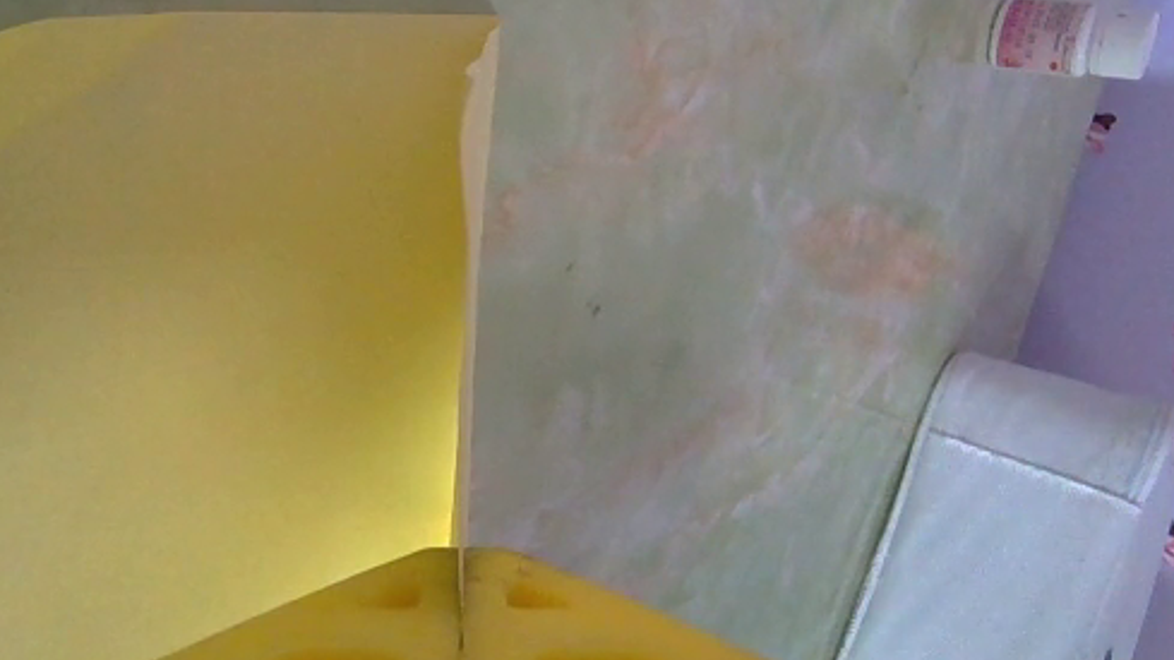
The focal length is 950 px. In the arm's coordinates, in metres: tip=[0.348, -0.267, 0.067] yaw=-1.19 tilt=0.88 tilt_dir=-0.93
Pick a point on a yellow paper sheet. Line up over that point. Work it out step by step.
Yellow paper sheet: pixel (159, 246)
Where the gripper would land: (180, 386)
Gap right in the image: about -0.001 m
Gap up in the image: about 0.020 m
Image right, in the arm's axes = (cos(yaw), sin(yaw)) = (cos(-1.19), sin(-1.19)) = (0.372, -0.928)
Image up, in the arm's axes = (-sin(yaw), cos(yaw)) = (0.928, 0.372)
Move = gap right * image right + gap up * image up = -0.001 * (0.372, -0.928) + 0.020 * (0.928, 0.372) = (0.018, 0.008) m
New position = tip + move = (0.348, -0.267) + (0.018, 0.008) = (0.366, -0.259) m
Length of the move = sqrt(0.018^2 + 0.008^2) = 0.01970 m
Already lined up (within 0.02 m)? 0.01970 < 0.02, so yes
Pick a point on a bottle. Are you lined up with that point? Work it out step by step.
Bottle: pixel (1062, 39)
Where the gripper would land: (180, 386)
Gap right in the image: about 0.364 m
Gap up in the image: about 0.022 m
Image right, in the arm's axes = (cos(yaw), sin(yaw)) = (cos(-1.19), sin(-1.19)) = (0.372, -0.928)
Image up, in the arm's axes = (-sin(yaw), cos(yaw)) = (0.928, 0.372)
Move = gap right * image right + gap up * image up = 0.364 * (0.372, -0.928) + 0.022 * (0.928, 0.372) = (0.156, -0.330) m
New position = tip + move = (0.348, -0.267) + (0.156, -0.330) = (0.504, -0.597) m
Length of the move = sqrt(0.156^2 + (-0.330)^2) = 0.365 m
Lined up (within 0.02 m)? 0.365 >= 0.02, so no
